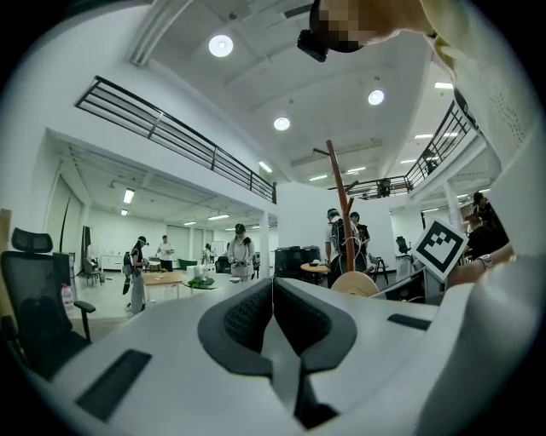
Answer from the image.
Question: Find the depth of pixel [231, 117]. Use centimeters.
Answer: About 377.7 centimeters.

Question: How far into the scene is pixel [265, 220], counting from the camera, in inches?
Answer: Approximately 180.4 inches.

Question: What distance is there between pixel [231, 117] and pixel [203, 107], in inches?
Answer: About 44.5 inches.

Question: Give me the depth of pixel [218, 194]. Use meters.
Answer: Roughly 2.897 meters.

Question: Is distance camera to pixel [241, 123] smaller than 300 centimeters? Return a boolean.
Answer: false

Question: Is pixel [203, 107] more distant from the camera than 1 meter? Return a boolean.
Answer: true

